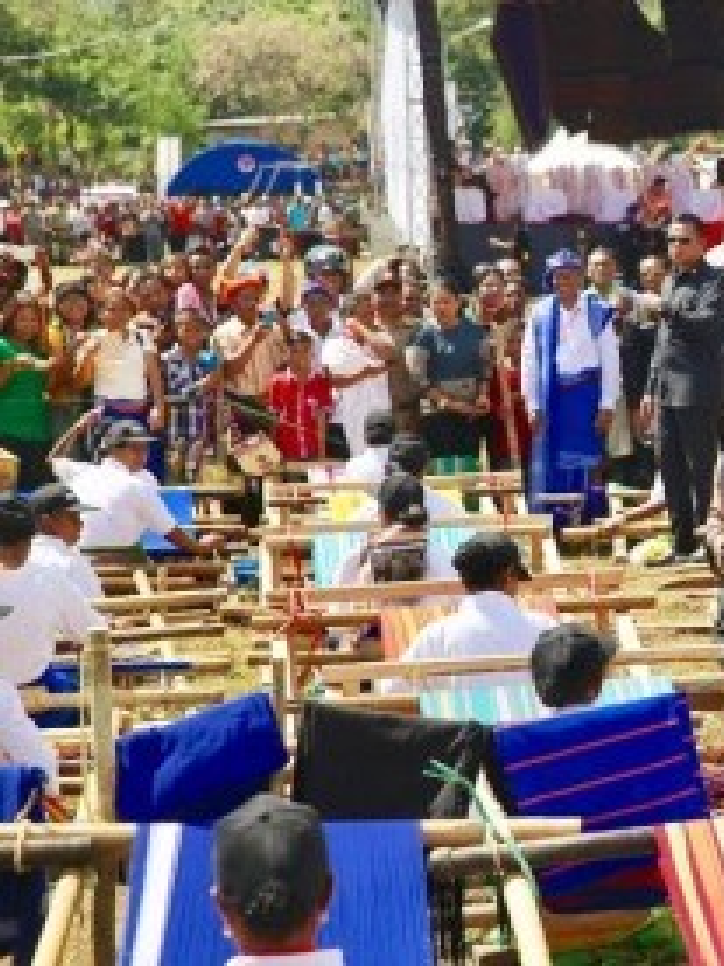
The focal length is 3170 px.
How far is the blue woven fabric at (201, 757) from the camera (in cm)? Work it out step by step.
Opposite edges: (115, 796), (284, 742)
Actual span: about 36.4 cm
Span in the image = sqrt((284 - 115)^2 + (796 - 742)^2) = 177 px
Depth = focal length * actual span / span in the image = 3170 * 36.4 / 177 = 651.9 cm
